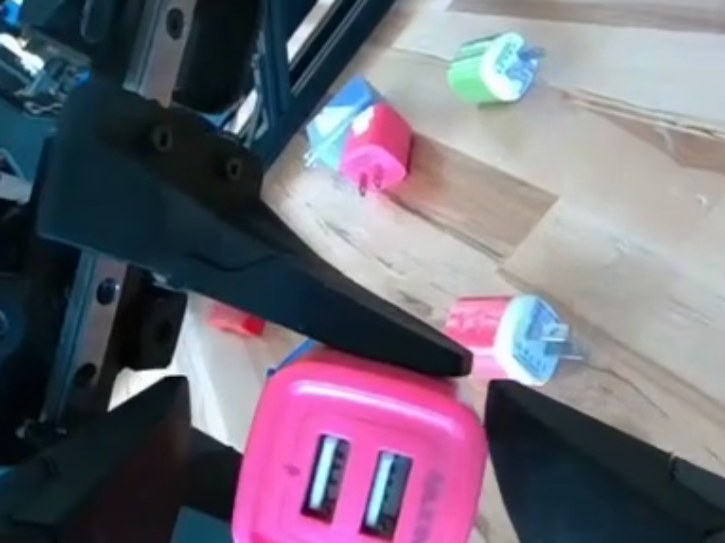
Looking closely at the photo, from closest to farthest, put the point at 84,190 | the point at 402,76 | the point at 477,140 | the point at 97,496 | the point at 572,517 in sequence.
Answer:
the point at 97,496, the point at 572,517, the point at 84,190, the point at 477,140, the point at 402,76

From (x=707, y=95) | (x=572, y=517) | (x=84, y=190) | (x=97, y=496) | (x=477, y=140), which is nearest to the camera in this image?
(x=97, y=496)

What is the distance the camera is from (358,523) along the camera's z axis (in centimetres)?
8.9

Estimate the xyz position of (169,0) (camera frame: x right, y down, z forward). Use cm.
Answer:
(-4.1, -5.7, 12.9)

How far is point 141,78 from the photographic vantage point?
128 mm

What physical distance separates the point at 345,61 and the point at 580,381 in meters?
0.393

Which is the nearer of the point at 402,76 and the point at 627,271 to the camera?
the point at 627,271

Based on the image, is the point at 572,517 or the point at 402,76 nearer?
the point at 572,517

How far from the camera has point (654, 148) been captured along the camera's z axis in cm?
26.6

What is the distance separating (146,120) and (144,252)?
2.6 cm

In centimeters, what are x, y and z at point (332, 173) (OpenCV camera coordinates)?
(-2.4, -7.3, 46.1)

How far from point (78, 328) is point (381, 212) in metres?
0.270

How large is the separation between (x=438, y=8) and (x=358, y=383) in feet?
1.443

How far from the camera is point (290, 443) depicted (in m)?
0.090

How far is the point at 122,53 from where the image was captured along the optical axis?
0.129 m

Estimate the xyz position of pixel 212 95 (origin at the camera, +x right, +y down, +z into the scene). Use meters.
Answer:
(-0.038, -0.045, 0.156)

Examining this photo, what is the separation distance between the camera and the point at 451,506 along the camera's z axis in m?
0.088

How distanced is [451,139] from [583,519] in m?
0.314

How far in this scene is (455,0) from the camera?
45.9cm

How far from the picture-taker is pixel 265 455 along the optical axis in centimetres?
9.1

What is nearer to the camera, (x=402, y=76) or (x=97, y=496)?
(x=97, y=496)

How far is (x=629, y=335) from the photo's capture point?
23.0 centimetres

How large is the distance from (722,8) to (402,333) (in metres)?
0.258
